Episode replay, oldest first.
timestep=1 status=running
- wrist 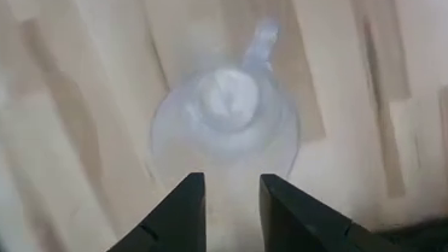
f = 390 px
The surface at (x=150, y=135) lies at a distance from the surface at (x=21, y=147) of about 0.10 meters.
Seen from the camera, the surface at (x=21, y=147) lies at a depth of 0.29 meters.
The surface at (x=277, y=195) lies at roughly 0.09 meters from the camera.
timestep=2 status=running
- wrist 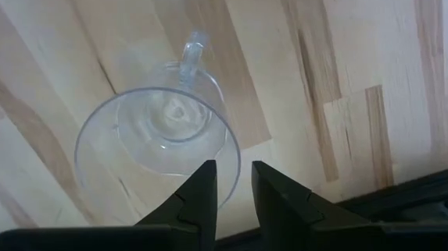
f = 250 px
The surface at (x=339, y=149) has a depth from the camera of 0.21 meters.
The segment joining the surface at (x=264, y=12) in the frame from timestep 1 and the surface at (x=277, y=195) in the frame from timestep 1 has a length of 0.18 meters.
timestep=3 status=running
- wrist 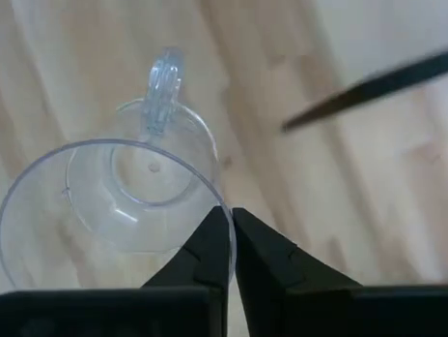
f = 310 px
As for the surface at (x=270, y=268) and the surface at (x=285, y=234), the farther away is the surface at (x=285, y=234).
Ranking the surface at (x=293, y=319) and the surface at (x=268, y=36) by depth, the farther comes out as the surface at (x=268, y=36).
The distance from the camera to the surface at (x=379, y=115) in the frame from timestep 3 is 0.32 meters.
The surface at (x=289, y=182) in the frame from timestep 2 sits 0.08 meters from the camera.
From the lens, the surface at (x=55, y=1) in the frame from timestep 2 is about 0.16 meters away.
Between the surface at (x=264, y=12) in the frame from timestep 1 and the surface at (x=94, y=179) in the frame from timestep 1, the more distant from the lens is the surface at (x=94, y=179) in the frame from timestep 1.
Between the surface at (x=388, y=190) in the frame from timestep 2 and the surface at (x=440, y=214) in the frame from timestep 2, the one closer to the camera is the surface at (x=440, y=214) in the frame from timestep 2.
